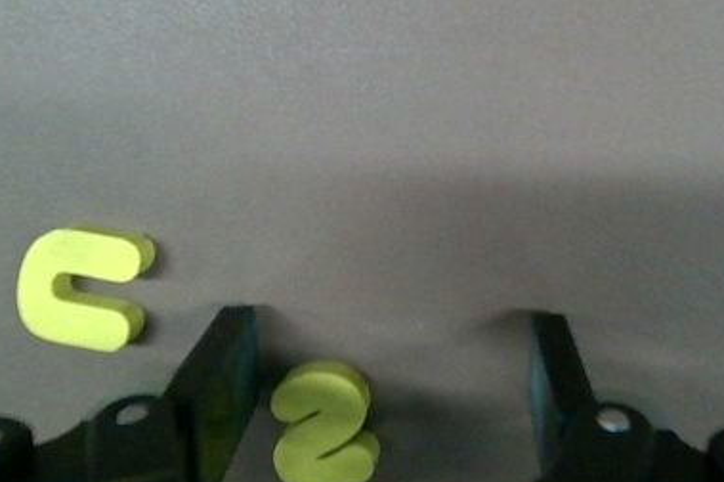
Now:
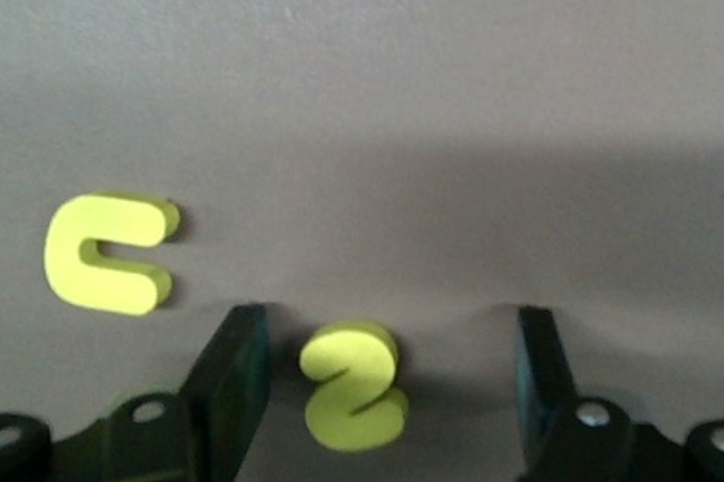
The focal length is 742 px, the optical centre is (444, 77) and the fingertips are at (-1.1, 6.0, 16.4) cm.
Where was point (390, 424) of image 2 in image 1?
[360, 468]
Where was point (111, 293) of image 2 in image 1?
[82, 328]
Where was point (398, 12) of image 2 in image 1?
[379, 53]
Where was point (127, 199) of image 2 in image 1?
[102, 234]
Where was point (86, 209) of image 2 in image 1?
[62, 243]
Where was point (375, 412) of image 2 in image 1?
[344, 456]
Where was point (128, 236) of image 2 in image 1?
[103, 271]
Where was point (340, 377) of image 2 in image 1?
[311, 420]
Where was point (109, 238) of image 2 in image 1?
[83, 272]
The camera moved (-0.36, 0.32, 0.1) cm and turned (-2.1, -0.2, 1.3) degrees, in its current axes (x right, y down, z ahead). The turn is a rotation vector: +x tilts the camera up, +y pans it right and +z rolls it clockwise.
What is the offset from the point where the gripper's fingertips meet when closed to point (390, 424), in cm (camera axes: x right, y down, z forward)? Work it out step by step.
Match in image 1: (360, 468)
Lens distortion: small
Without the rotation = (360, 468) rotated by (2.1, 0.2, -1.3) degrees = (373, 435)
Disparity in x = 373 − 390 = -17 px
Pixels from centre = 373 − 444 = -71 px
Depth = (focal length × move right − pixels from centre × move ahead) / disparity = (742 × (-0.36) − (-71) × 0.1) / (-17) = (-267.12 − (-7.1)) / (-17) = -260.02 / (-17) = 15.3 cm
Right of the camera = (x − centre x) × depth / focal length = (390 − 444) × 15.3 / 742 = -1.1 cm
Down from the camera = (y − centre y) × depth / focal length = (424 − 77) × 15.3 / 742 = 7.2 cm
Offset = (right, down, depth) − fingertips = (-1.1, 7.2, 15.3) − (-1.1, 6.0, 16.4) = (0.0, 1.2, -1.1) cm
Is that point where the fingertips would close? maybe
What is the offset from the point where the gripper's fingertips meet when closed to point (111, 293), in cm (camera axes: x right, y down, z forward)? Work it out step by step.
Match in image 1: (82, 328)
Lens distortion: small
Without the rotation = (82, 328) rotated by (2.1, 0.2, -1.3) degrees = (95, 306)
Disparity in x = 95 − 111 = -16 px
Pixels from centre = 95 − 444 = -349 px
Depth = (focal length × move right − pixels from centre × move ahead) / disparity = (742 × (-0.36) − (-349) × 0.1) / (-16) = (-267.12 − (-34.9)) / (-16) = -232.22 / (-16) = 14.5 cm
Right of the camera = (x − centre x) × depth / focal length = (111 − 444) × 14.5 / 742 = -6.5 cm
Down from the camera = (y − centre y) × depth / focal length = (293 − 77) × 14.5 / 742 = 4.2 cm
Offset = (right, down, depth) − fingertips = (-6.5, 4.2, 14.5) − (-1.1, 6.0, 16.4) = (-5.4, -1.8, -1.9) cm
Is that point where the fingertips would close? no
